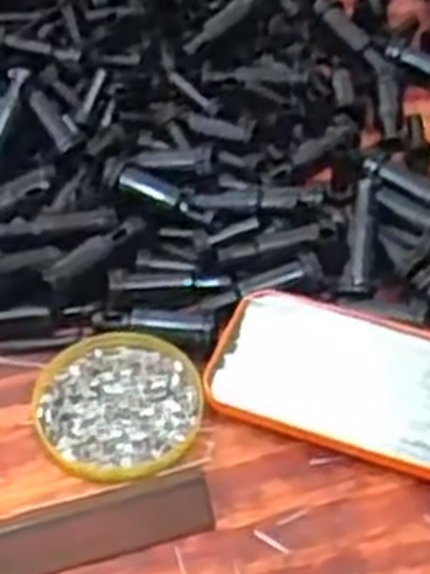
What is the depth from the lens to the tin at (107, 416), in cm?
54.0
